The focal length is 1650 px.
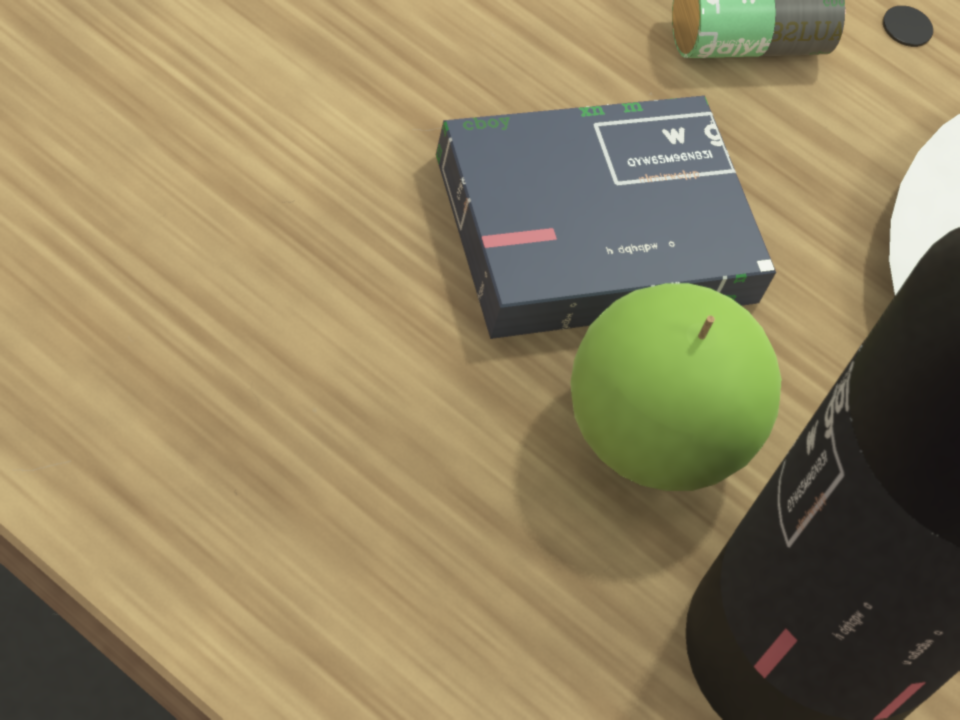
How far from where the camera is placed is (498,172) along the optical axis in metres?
0.59

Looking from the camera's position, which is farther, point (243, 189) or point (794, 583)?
point (243, 189)

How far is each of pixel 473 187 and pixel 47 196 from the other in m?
0.15

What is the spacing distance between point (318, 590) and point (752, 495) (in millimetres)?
153

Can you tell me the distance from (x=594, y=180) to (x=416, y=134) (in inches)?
2.87

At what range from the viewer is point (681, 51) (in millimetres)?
661

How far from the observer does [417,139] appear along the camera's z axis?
2.034 ft

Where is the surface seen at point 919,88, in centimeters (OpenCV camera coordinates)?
(18.0, -11.1, 67.7)

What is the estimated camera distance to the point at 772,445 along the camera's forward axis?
1.887 feet

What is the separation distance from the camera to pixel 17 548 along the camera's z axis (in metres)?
0.51

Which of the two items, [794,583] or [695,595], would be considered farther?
[695,595]

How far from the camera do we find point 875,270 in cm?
62.4

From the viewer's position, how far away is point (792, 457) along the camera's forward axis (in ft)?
1.47

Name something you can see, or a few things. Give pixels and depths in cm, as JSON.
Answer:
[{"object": "box", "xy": [597, 210], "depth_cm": 58.9}]

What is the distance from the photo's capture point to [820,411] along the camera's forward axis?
433 millimetres

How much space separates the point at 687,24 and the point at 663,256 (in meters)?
0.12

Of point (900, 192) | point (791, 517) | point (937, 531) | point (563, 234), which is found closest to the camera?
point (937, 531)

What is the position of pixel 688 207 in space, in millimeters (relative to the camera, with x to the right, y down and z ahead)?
(75, -55, 596)
